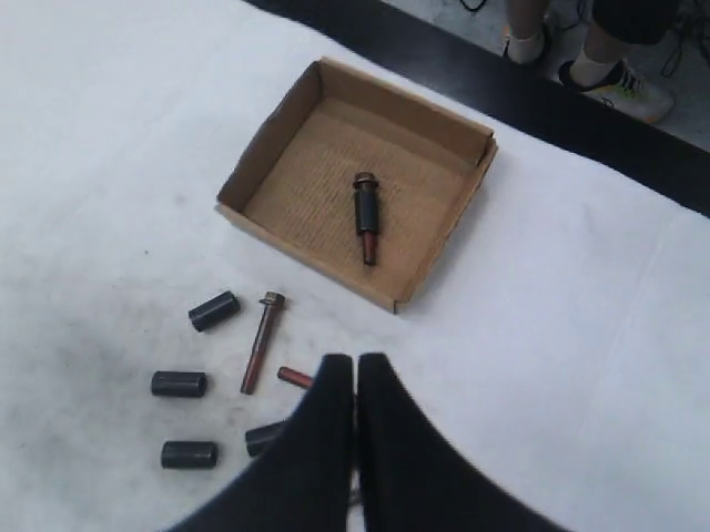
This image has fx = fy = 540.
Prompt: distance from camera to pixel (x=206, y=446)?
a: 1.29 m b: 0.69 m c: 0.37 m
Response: c

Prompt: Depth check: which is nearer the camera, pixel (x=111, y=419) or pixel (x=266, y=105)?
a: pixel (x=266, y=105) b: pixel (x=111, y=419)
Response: b

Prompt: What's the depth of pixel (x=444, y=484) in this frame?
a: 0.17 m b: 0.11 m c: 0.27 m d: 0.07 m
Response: d

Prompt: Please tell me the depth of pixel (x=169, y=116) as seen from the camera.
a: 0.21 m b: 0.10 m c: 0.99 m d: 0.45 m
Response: d

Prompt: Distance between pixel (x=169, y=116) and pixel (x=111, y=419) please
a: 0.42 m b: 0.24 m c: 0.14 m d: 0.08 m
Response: b

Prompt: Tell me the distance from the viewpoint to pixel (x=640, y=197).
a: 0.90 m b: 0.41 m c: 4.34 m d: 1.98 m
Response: b

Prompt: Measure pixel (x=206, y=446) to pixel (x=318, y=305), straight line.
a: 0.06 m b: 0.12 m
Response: b

